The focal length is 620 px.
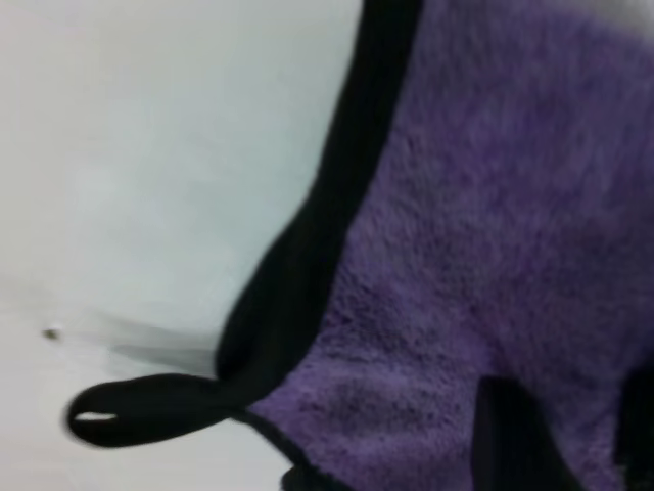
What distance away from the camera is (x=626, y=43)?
9.2cm

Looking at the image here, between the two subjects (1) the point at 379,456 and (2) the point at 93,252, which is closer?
(1) the point at 379,456

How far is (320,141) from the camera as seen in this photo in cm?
12.4

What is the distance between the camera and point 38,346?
192mm

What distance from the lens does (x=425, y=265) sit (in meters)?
0.12

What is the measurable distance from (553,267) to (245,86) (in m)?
0.07

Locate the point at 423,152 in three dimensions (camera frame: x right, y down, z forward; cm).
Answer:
(1.7, -1.7, 10.6)

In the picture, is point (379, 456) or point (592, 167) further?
point (379, 456)

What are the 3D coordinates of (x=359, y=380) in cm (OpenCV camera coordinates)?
(0.8, 2.8, 13.4)

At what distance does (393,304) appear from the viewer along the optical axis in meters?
0.12

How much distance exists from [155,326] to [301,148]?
7.5 cm

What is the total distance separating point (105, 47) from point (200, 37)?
24 mm

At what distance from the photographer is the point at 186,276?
159 millimetres

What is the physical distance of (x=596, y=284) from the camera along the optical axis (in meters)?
0.11

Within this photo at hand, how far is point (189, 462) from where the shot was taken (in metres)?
0.20

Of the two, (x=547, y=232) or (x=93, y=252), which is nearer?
(x=547, y=232)

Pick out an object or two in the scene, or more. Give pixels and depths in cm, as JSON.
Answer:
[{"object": "rag", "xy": [481, 225], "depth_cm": 11.0}]

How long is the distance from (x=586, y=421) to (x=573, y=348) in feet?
0.06
